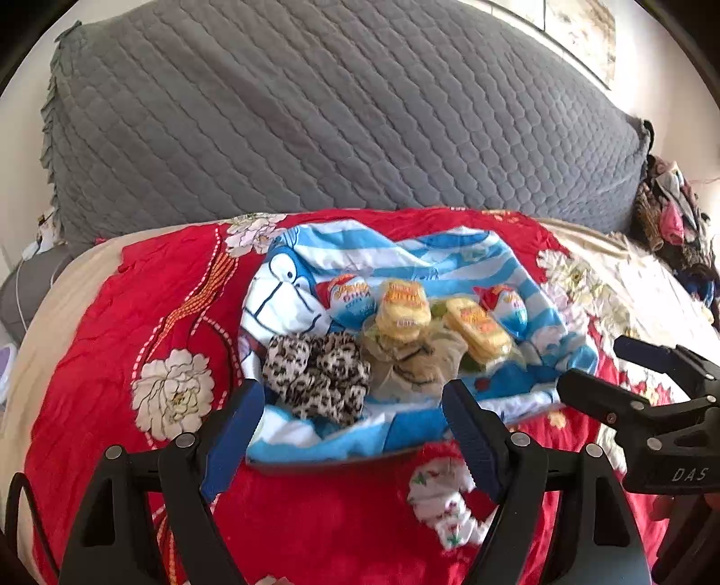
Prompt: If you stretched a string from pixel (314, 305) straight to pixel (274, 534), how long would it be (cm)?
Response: 20.2 cm

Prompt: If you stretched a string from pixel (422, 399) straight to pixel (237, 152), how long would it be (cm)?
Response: 49.3 cm

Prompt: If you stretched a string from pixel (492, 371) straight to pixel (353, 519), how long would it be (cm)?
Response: 18.3 cm

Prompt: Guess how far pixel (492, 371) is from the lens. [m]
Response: 0.244 m

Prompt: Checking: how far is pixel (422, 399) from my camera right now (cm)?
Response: 17.8 cm

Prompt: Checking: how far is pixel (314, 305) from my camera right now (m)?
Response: 0.259 m

